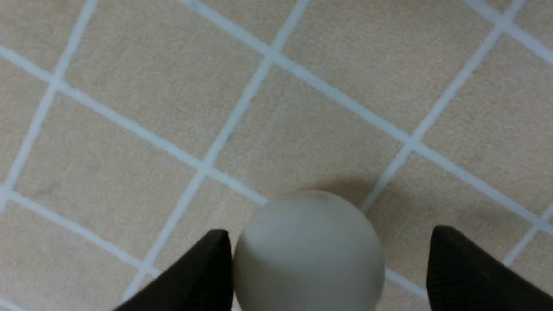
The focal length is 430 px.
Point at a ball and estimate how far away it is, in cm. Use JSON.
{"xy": [310, 261], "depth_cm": 10.0}
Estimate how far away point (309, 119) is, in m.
0.12
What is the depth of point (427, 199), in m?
0.13
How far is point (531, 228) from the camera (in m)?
0.13
